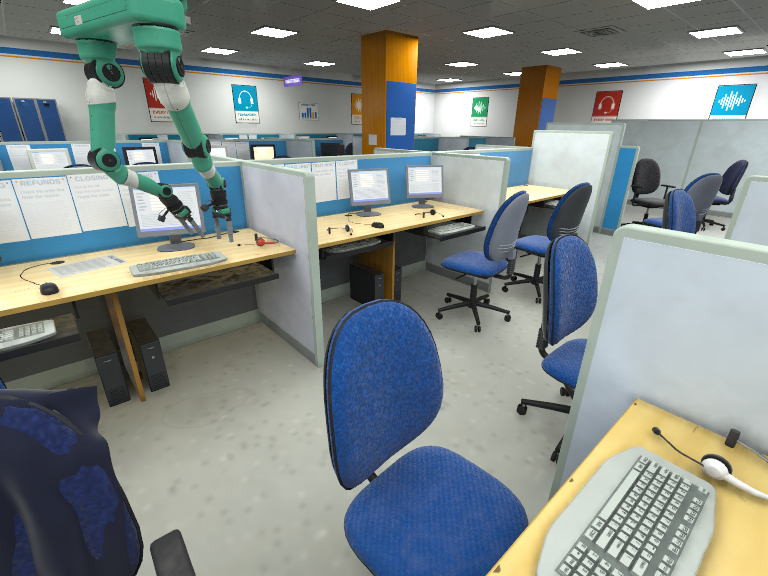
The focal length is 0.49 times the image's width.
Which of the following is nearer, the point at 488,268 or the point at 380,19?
the point at 488,268

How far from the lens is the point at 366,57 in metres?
6.49

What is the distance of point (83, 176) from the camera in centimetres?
205.5

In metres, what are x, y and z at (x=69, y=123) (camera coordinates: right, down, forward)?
(-6.233, -3.260, 7.704)

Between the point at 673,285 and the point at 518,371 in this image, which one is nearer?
the point at 673,285

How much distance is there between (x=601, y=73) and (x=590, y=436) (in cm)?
1153.2

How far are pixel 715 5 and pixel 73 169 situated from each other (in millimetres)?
6752

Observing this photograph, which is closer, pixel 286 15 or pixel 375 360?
pixel 375 360

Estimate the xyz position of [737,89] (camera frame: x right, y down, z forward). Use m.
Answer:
(7.342, -4.123, 8.073)

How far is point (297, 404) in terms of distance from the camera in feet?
7.04

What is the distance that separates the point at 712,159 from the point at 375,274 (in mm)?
7227

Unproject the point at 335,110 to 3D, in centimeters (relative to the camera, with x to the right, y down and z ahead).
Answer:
(-142.7, -522.2, 1143.6)

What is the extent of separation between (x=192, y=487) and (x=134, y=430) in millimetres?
548

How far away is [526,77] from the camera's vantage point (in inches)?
377.80

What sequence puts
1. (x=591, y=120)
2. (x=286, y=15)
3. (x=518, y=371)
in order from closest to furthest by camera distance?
(x=518, y=371)
(x=286, y=15)
(x=591, y=120)

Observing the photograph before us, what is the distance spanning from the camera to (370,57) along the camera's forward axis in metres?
6.42

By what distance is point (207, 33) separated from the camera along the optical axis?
21.179 ft

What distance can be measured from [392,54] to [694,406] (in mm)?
6665

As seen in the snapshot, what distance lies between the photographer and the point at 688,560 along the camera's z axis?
25.43 inches

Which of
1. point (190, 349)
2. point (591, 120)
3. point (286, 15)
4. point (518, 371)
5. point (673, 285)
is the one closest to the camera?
point (673, 285)

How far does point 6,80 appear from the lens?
22.905 ft

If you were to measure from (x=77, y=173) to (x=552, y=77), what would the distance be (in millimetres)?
10409

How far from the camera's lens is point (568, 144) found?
14.841 ft
